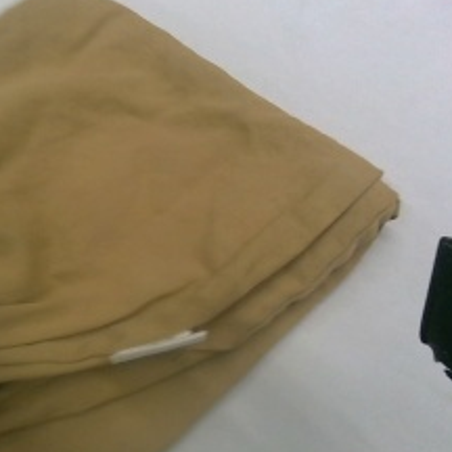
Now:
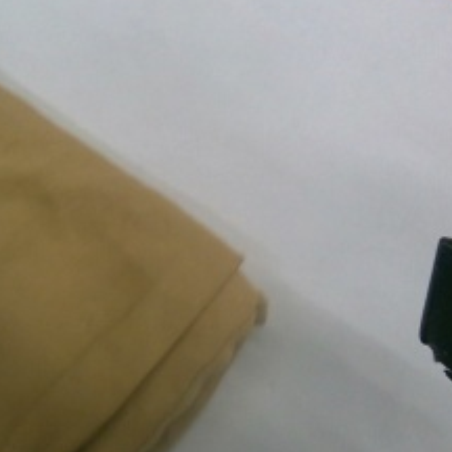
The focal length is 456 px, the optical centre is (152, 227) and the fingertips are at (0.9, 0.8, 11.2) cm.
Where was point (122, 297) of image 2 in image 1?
[300, 188]
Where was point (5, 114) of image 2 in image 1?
[208, 73]
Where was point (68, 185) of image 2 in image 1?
[258, 119]
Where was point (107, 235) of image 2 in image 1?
[287, 152]
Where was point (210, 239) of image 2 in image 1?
[360, 158]
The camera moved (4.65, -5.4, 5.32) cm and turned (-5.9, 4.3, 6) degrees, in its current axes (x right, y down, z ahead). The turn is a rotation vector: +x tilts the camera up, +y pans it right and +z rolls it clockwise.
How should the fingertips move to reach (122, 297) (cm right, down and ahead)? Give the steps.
Same point in image 1: (300, 188)
Lens distortion: small
With the camera's turn undone = (300, 188) rotated by (5.9, -4.3, -6) degrees = (258, 128)
Shift in y = 128 - 297 = -169 px
Pixels from centre = 128 - 227 = -99 px
Depth = (focal length * move down - pixels from centre * move ahead) / shift = (456 * (-5.4) - (-99) * 5.32) / (-169) = (-2462.4 - (-526.68)) / (-169) = -1935.72 / (-169) = 11.5 cm
Right of the camera = (x - centre x) * depth / focal length = (122 - 152) * 11.5 / 456 = -0.8 cm
Down from the camera = (y - centre y) * depth / focal length = (297 - 227) * 11.5 / 456 = 1.8 cm
Offset = (right, down, depth) - fingertips = (-0.8, 1.8, 11.5) - (0.9, 0.8, 11.2) = (-1.7, 1.0, 0.3) cm
Between the fingers? yes
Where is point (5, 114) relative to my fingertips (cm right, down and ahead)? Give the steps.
Same point in image 1: (208, 73)
Lens distortion: small
With the camera's turn undone = (208, 73) rotated by (5.9, -4.3, -6) degrees = (156, 16)
Shift in x = 156 - 5 = 151 px
Pixels from centre = 156 - 152 = 4 px
Depth = (focal length * move right - pixels from centre * move ahead) / shift = (456 * 4.65 - 4 * 5.32) / 151 = (2120.4 - 21.28) / 151 = 2099.12 / 151 = 13.9 cm
Right of the camera = (x - centre x) * depth / focal length = (5 - 152) * 13.9 / 456 = -4.5 cm
Down from the camera = (y - centre y) * depth / focal length = (114 - 227) * 13.9 / 456 = -3.4 cm
Offset = (right, down, depth) - fingertips = (-4.5, -3.4, 13.9) - (0.9, 0.8, 11.2) = (-5.4, -4.2, 2.7) cm
Between the fingers? no
